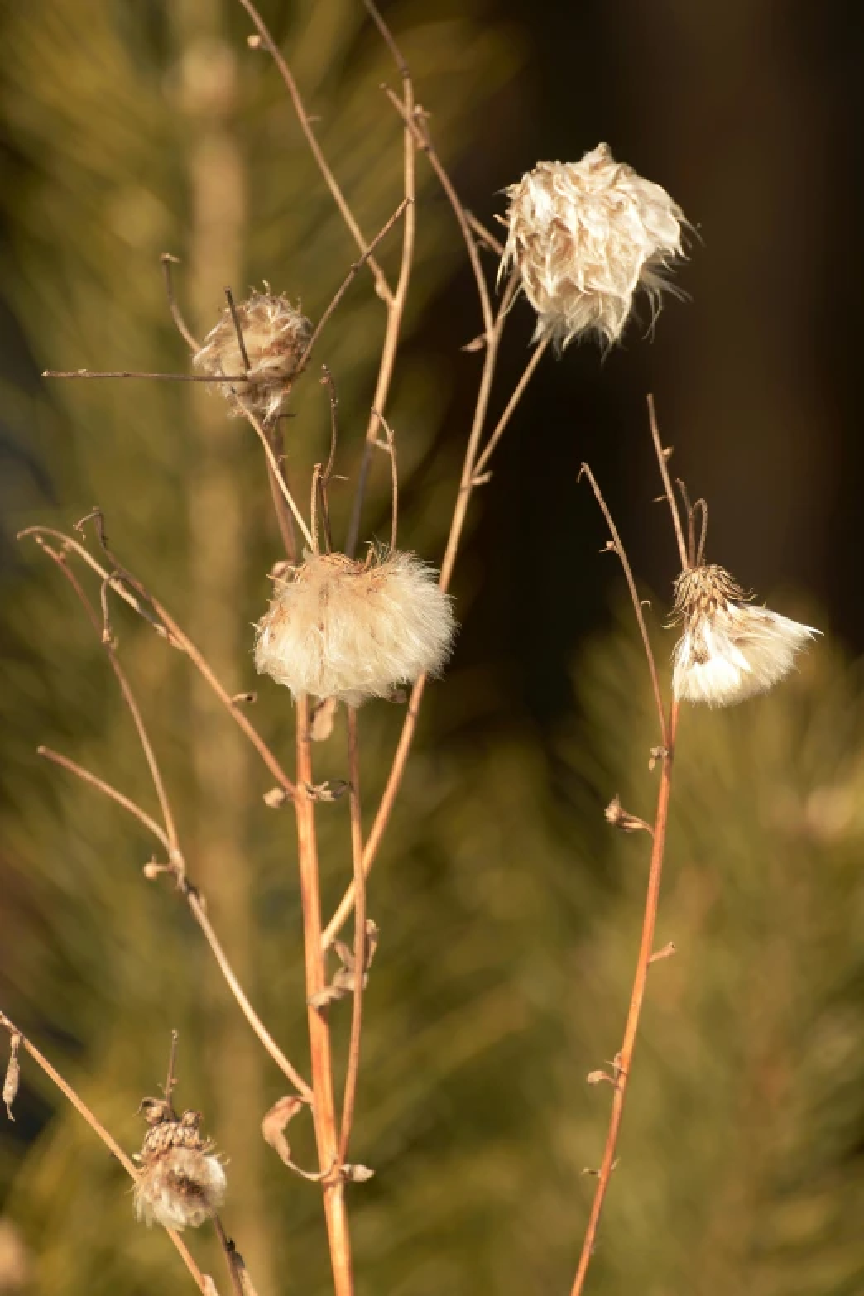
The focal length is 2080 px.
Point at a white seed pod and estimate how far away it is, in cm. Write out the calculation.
Location: (590, 244)
Endpoints: (568, 345), (604, 144)
Apparent size = sqrt((604 - 568)**2 + (345 - 144)**2) = 204 px
True size ~ 2.5 cm
Distance from the camera = focal length * true size / apparent size = 2080 * 2.5 / 204 = 25.5 cm
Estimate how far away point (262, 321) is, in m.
0.249
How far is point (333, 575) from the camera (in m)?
0.237
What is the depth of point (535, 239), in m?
0.252
